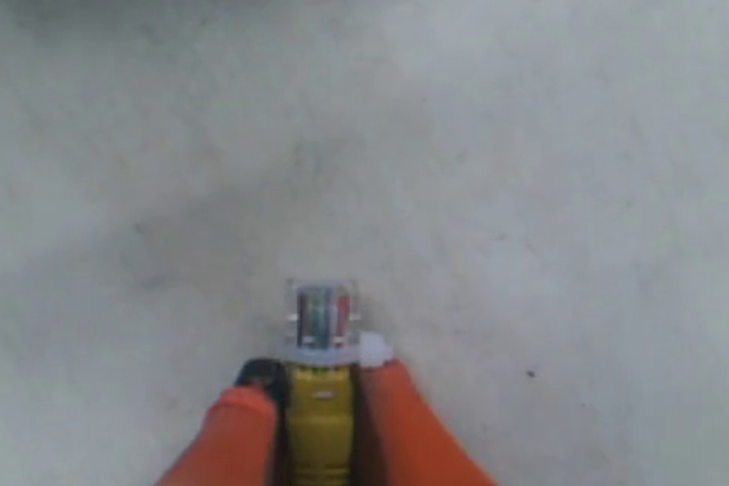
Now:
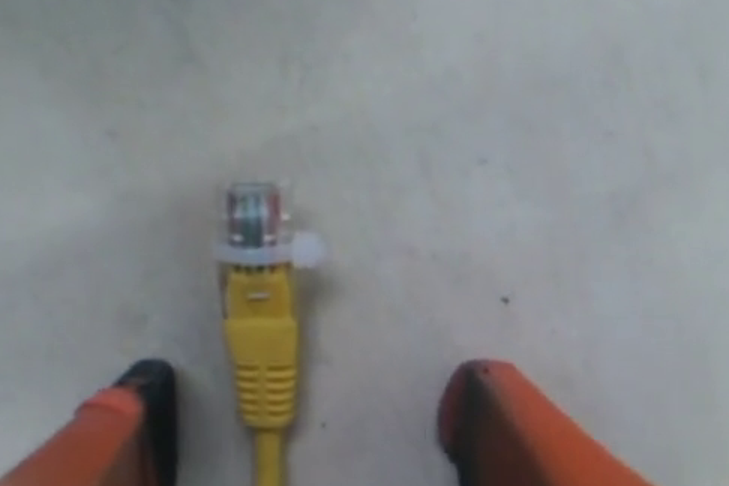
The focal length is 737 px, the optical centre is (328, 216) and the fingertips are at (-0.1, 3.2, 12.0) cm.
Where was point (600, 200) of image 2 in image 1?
[622, 271]
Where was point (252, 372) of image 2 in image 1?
[311, 470]
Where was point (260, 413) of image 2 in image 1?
out of view
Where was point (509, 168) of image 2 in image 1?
[531, 243]
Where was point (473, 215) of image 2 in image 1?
[495, 290]
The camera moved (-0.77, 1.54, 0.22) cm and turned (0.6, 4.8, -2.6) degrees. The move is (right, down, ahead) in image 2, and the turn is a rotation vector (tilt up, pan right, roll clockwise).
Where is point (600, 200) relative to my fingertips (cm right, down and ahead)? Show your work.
Same point in image 1: (622, 271)
Lens distortion: small
With the camera's turn undone = (622, 271) rotated by (-0.6, -4.8, 2.6) degrees = (550, 289)
Parallax in y = 289 − 200 = 89 px
Pixels from centre = 289 − 216 = 73 px
Depth = (focal length × move down − pixels from centre × move ahead) / parallax = (737 × 1.54 − 73 × 0.22) / 89 = (1134.98 − 16.06) / 89 = 1118.92 / 89 = 12.6 cm
Right of the camera = (x − centre x) × depth / focal length = (600 − 328) × 12.6 / 737 = 4.7 cm
Down from the camera = (y − centre y) × depth / focal length = (200 − 216) × 12.6 / 737 = -0.3 cm
Offset = (right, down, depth) − fingertips = (4.7, -0.3, 12.6) − (-0.1, 3.2, 12.0) = (4.8, -3.5, 0.6) cm
Between the fingers? no
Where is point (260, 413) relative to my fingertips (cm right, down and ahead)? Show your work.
Same point in image 1: out of view, so can't triangulate
Depth ≈ 12.0 cm
Right of the camera = (x − centre x) × depth / focal length = (260 − 328) × 12.0 / 737 = -1.1 cm
Down from the camera = (y − centre y) × depth / focal length = (413 − 216) × 12.0 / 737 = 3.2 cm
Offset = (right, down, depth) − fingertips = (-1.1, 3.2, 12.0) − (-0.1, 3.2, 12.0) = (-1.0, 0.0, 0.0) cm
Between the fingers? yes
